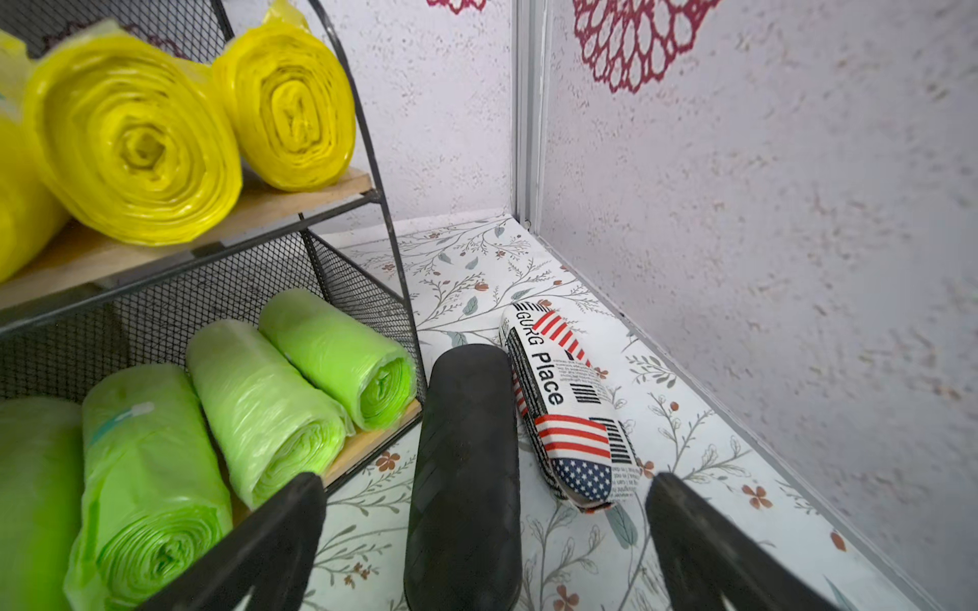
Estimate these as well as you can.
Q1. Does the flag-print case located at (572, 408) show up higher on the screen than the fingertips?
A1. yes

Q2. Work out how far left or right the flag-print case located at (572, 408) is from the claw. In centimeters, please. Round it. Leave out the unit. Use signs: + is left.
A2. -5

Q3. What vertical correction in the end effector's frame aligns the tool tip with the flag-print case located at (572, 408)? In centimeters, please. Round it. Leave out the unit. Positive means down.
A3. 7

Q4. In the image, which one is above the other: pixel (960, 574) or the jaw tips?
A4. the jaw tips

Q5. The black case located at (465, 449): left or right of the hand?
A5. left

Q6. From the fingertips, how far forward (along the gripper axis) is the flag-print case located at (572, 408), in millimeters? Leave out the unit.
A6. 103

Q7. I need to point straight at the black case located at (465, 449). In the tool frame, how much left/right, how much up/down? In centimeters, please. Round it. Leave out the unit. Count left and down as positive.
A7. [1, 7]

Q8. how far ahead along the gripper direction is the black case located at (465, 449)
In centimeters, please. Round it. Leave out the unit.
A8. 7

